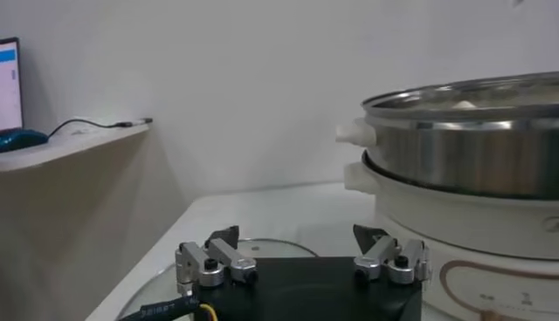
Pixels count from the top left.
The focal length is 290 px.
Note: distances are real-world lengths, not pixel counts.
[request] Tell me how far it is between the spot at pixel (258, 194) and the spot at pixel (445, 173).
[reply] 50.4 centimeters
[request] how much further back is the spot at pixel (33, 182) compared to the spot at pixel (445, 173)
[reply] 55.6 centimeters
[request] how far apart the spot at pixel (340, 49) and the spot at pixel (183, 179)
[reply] 49.8 centimeters
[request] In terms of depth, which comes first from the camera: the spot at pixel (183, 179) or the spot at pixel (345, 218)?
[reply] The spot at pixel (345, 218)
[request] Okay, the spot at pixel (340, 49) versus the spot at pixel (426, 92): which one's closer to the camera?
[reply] The spot at pixel (426, 92)
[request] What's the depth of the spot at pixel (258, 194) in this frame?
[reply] 70.1 centimeters
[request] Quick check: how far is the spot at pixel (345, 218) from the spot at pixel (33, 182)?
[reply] 85.9 centimeters
